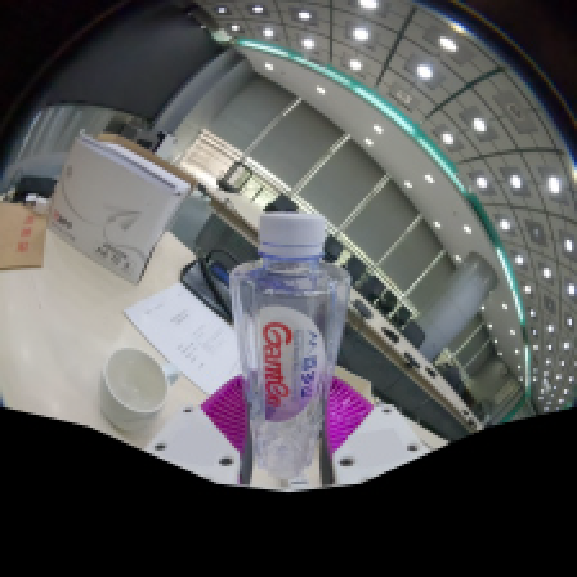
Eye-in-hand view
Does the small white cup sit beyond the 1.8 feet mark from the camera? no
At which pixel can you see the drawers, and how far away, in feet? no drawers in view
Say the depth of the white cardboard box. 1.0 feet
